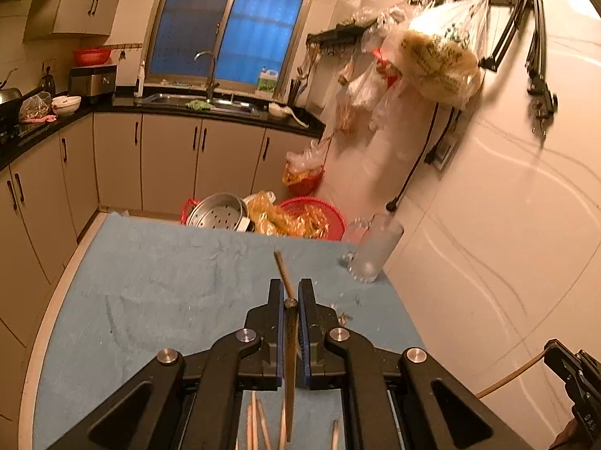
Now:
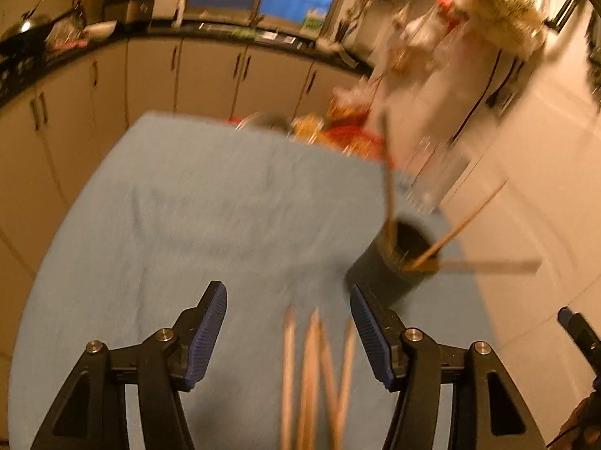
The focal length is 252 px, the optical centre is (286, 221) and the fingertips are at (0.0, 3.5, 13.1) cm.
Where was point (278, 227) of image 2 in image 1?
[224, 323]
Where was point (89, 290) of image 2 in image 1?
[86, 379]
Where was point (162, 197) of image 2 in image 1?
[130, 304]
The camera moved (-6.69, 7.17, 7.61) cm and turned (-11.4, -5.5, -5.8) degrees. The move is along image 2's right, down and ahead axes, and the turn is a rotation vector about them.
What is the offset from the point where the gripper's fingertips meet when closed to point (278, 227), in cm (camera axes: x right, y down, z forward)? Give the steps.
In image 1: (224, 323)
Lens distortion: too large to triangulate
Depth ≈ 33.8 cm
Right of the camera = (x − centre x) × depth ÷ focal length = (278 − 286) × 33.8 ÷ 252 = -1.1 cm
Down from the camera = (y − centre y) × depth ÷ focal length = (227 − 221) × 33.8 ÷ 252 = 0.8 cm
From the fingertips = (right, down, depth) − fingertips = (-1.1, 0.8, 33.8) − (0.0, 3.5, 13.1) = (-1.1, -2.7, 20.7) cm
Between the fingers? no
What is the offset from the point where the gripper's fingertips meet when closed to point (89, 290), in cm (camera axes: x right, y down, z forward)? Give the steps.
In image 1: (86, 379)
Lens distortion: too large to triangulate
Depth ≈ 19.9 cm
Right of the camera ≈ -21.0 cm
Down from the camera ≈ 7.3 cm
From the fingertips = (right, down, depth) − fingertips = (-21.0, 7.3, 19.9) − (0.0, 3.5, 13.1) = (-21.0, 3.8, 6.8) cm
Between the fingers? no
